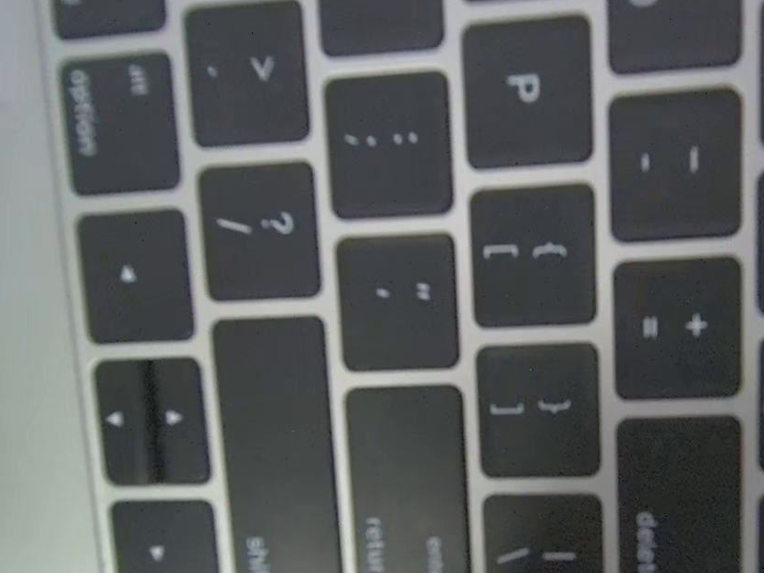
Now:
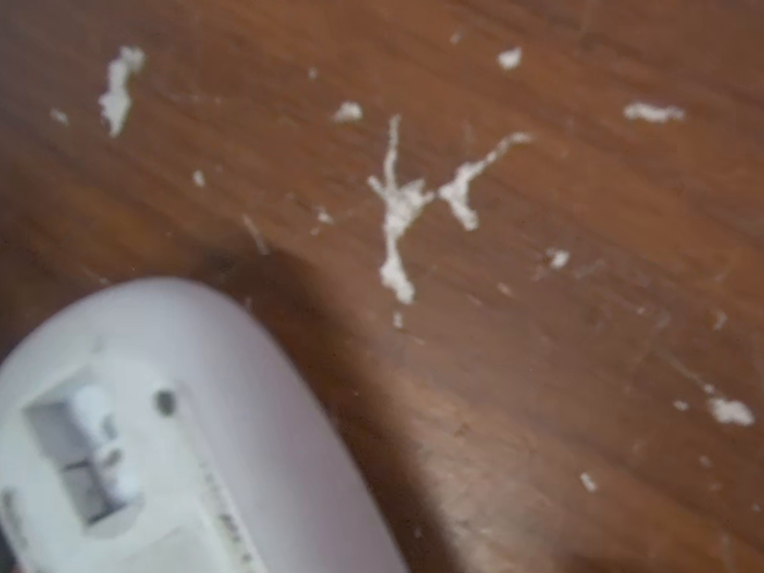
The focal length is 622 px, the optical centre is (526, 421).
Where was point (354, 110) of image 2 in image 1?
out of view
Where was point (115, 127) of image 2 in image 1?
out of view
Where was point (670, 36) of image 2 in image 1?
out of view
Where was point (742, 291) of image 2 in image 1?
out of view
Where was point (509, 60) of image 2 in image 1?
out of view
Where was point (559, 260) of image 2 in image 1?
out of view
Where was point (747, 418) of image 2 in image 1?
out of view
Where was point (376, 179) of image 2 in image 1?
out of view
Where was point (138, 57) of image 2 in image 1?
out of view
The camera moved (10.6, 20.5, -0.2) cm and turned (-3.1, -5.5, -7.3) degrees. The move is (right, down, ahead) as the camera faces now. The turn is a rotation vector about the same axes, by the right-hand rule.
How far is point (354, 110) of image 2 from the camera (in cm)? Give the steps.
Same point in image 1: out of view, so can't triangulate
Depth by eye ≈ 10.4 cm
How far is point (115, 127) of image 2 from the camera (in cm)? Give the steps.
Same point in image 1: out of view, so can't triangulate
Depth by eye ≈ 11.4 cm
